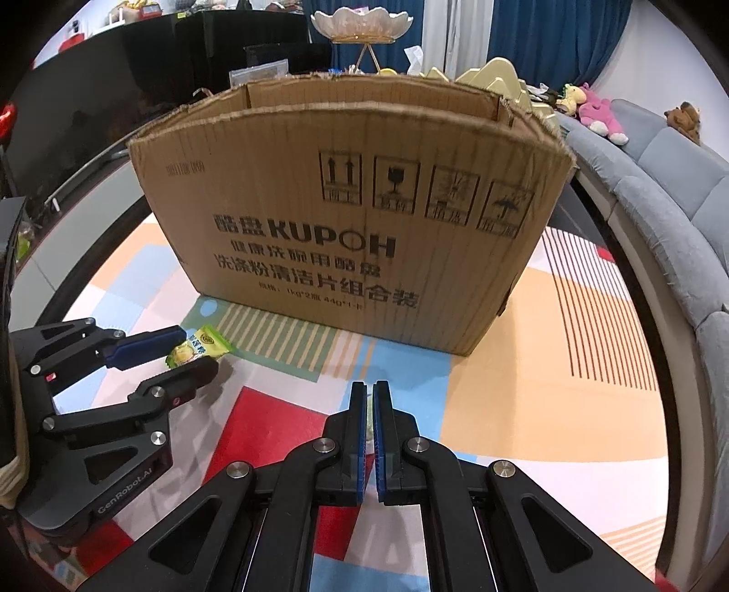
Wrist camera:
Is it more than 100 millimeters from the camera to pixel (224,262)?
Yep
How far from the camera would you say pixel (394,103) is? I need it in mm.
About 182 millimeters
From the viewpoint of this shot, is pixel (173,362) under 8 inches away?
Yep
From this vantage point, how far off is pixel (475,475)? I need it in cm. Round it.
About 7 centimeters
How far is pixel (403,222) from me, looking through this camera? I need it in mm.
About 112 millimeters
